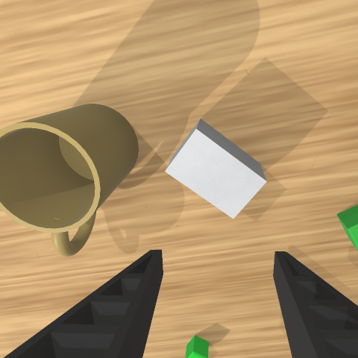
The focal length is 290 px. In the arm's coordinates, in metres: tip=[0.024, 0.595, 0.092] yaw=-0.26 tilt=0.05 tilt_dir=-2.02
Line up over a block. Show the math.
Block: pixel (216, 169)
Spot straight below the gripper: (220, 165)
Gap right in the image ≈ -0.002 m
Gap up in the image ≈ -0.003 m
Image right, in the arm's axes = (cos(yaw), sin(yaw)) = (cos(-0.26), sin(-0.26)) = (0.966, -0.257)
Image up, in the arm's axes = (-sin(yaw), cos(yaw)) = (0.257, 0.966)
Move = gap right × image right + gap up × image up = -0.002 × (0.966, -0.257) + (-0.003) × (0.257, 0.966) = (-0.003, -0.002) m
Target = tip + move = (0.024, 0.595) + (-0.003, -0.002) = (0.021, 0.593) m
Length of the move = √((-0.003)² + (-0.002)²) = 0.004 m
Lined up before moving (within 0.02 m)? 0.004 < 0.02, so yes
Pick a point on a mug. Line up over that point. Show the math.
Mug: pixel (57, 172)
Spot straight below the gripper: (220, 165)
Gap right in the image ≈ -0.126 m
Gap up in the image ≈ -0.013 m
Image right, in the arm's axes = (cos(yaw), sin(yaw)) = (cos(-0.26), sin(-0.26)) = (0.966, -0.257)
Image up, in the arm's axes = (-sin(yaw), cos(yaw)) = (0.257, 0.966)
Move = gap right × image right + gap up × image up = -0.126 × (0.966, -0.257) + (-0.013) × (0.257, 0.966) = (-0.125, 0.020) m
Target = tip + move = (0.024, 0.595) + (-0.125, 0.020) = (-0.101, 0.615) m
Length of the move = √((-0.125)² + 0.020²) = 0.127 m
Lined up before moving (within 0.02 m)? 0.127 ≥ 0.02, so no
